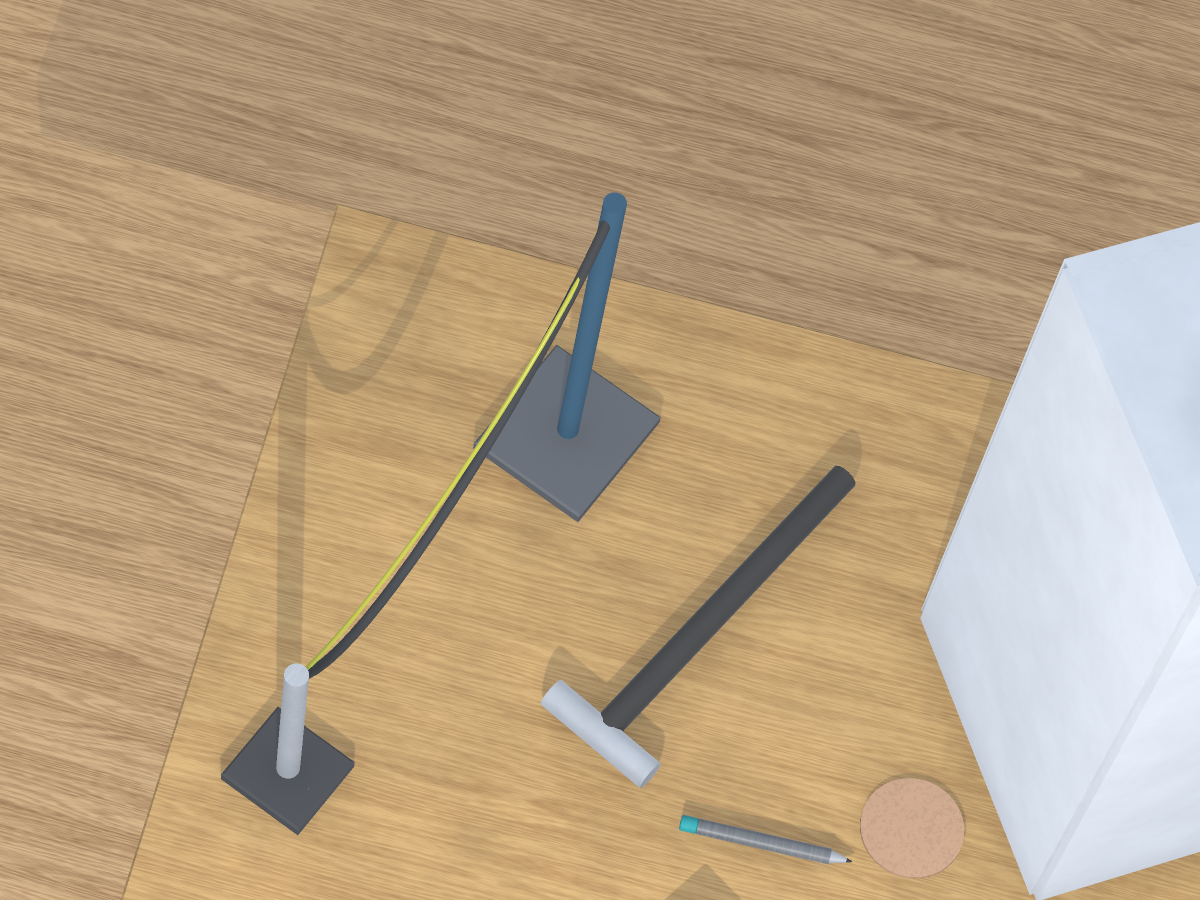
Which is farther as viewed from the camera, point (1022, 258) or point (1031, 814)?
point (1022, 258)

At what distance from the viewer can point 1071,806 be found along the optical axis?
3659mm

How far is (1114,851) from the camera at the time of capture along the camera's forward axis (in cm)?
377.4

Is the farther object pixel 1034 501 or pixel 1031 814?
pixel 1031 814

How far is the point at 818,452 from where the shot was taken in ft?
13.082

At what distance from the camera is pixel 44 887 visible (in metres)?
4.655

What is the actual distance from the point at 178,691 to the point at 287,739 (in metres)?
1.052

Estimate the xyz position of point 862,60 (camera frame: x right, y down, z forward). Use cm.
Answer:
(29.3, -43.5, 514.7)

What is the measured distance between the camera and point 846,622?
3923mm

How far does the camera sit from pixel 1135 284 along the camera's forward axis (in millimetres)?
3334

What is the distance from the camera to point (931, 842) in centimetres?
384.2

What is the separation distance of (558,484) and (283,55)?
1.275 metres

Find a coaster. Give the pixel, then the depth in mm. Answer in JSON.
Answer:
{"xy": [912, 828], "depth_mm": 3846}

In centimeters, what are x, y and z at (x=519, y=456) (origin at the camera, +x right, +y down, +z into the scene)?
(-6.9, 0.6, 394.2)

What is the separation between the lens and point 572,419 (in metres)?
3.918

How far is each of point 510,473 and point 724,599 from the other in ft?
0.713

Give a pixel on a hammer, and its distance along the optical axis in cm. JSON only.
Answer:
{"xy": [690, 639], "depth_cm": 387.5}

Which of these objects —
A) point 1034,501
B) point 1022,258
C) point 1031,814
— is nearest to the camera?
point 1034,501

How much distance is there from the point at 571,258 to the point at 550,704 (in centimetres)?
123.9
